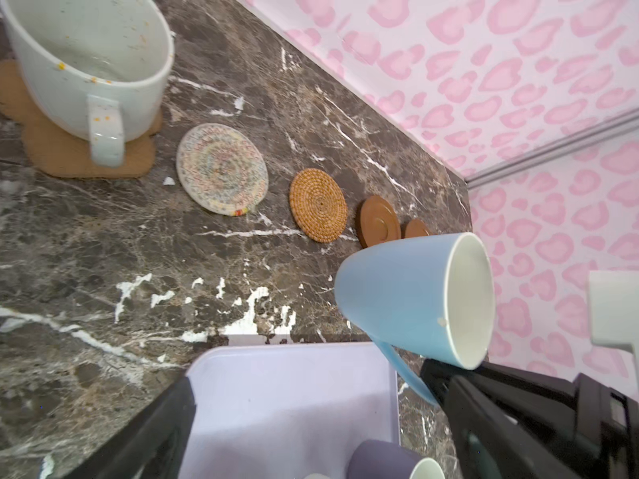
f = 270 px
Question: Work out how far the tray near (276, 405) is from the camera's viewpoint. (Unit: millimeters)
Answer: 297 millimeters.

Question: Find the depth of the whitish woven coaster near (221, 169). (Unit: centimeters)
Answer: 30.9 centimeters.

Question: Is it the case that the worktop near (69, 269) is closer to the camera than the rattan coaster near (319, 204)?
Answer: Yes.

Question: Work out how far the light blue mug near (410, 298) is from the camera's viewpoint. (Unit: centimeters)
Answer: 17.1 centimeters.

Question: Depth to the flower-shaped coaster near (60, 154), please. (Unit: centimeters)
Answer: 22.1 centimeters.

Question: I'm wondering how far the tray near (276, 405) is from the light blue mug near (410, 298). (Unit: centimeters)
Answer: 21.3 centimeters.

